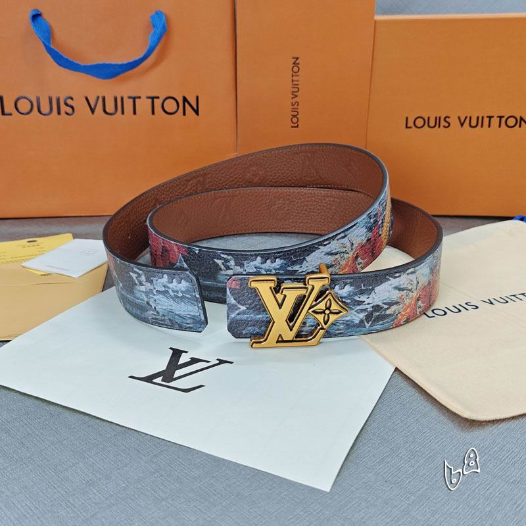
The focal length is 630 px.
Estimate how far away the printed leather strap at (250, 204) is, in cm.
43.7
